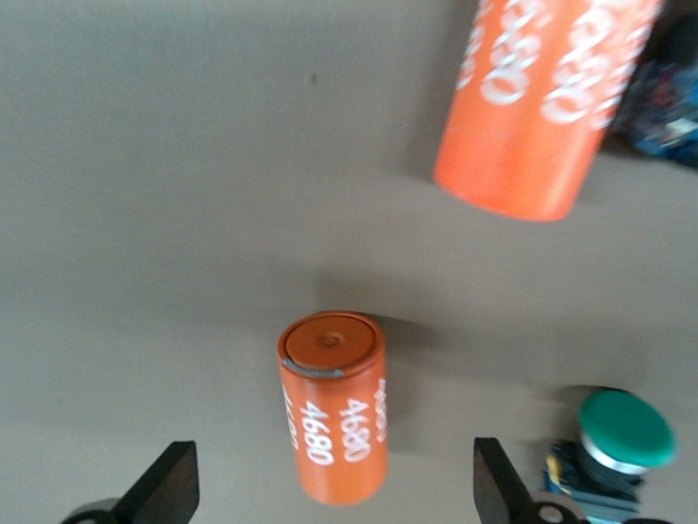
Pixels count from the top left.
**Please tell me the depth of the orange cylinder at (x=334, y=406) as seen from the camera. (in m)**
0.187 metres.

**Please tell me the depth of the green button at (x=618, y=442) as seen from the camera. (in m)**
0.187 metres.

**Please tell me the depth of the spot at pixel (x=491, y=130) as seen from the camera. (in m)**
0.133 metres.

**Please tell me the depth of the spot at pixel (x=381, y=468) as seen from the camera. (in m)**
0.217 metres.

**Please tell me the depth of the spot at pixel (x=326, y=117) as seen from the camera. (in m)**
0.176 metres.

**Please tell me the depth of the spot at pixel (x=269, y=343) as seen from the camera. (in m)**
0.231 metres.

